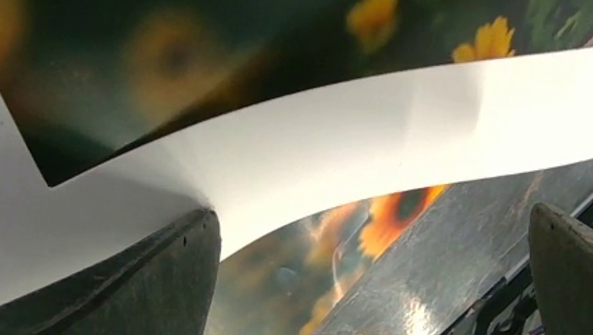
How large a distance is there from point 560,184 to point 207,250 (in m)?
0.262

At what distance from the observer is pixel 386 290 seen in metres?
0.255

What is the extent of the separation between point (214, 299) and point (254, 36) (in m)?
0.081

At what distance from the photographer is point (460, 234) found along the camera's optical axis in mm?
276

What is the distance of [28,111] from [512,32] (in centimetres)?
16.1

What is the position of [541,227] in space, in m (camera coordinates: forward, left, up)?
(0.130, -0.056, -0.014)

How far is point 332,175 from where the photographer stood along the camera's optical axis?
18.0 centimetres

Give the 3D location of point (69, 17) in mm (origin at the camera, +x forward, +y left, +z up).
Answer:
(106, 38, 26)

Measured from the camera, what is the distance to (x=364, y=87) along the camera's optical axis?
0.167 m

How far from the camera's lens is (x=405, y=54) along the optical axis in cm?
17.1

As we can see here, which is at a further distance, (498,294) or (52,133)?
(498,294)

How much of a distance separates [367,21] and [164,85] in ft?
0.187

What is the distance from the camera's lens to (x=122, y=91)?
0.394ft

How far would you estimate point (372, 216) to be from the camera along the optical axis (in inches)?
8.20

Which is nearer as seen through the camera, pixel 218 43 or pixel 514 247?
pixel 218 43

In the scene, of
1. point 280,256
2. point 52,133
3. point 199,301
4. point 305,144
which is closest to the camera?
point 52,133

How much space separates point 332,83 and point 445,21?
1.77 inches

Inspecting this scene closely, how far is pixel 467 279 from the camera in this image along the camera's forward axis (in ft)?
1.040

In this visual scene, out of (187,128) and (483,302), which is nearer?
(187,128)

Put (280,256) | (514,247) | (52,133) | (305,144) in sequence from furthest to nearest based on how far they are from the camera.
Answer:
(514,247)
(280,256)
(305,144)
(52,133)

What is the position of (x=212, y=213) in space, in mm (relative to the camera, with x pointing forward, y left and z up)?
(148, 20, -11)

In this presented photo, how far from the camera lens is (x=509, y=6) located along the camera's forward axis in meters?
0.193

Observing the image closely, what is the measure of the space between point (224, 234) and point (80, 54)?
67mm
